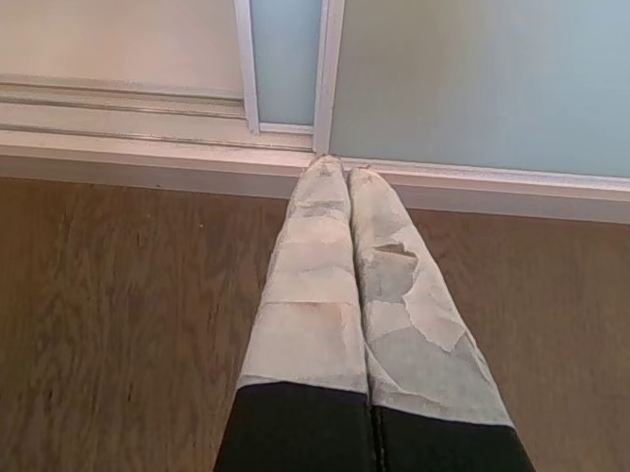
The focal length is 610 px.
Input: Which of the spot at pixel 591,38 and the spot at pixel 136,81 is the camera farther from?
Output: spot at pixel 136,81
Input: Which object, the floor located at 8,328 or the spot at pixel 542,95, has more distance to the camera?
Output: floor located at 8,328
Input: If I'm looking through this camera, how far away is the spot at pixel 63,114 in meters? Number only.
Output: 0.759
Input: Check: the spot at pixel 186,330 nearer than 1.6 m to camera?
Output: Yes.
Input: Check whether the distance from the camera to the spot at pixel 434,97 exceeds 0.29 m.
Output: Yes.
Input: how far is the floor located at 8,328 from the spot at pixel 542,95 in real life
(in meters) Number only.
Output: 0.656
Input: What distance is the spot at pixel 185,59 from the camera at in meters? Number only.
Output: 0.801
